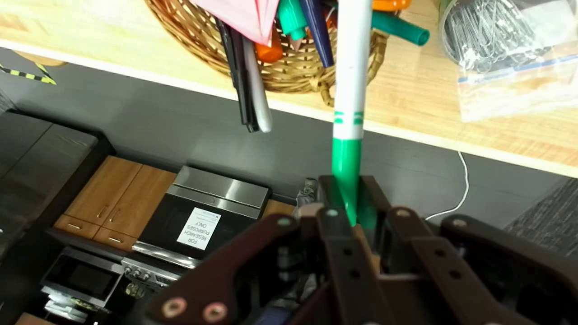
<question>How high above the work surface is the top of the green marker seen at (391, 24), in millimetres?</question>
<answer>141 millimeters</answer>
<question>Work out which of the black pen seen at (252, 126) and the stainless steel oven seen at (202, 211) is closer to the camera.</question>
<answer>the black pen</answer>
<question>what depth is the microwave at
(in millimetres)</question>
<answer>2357 millimeters</answer>
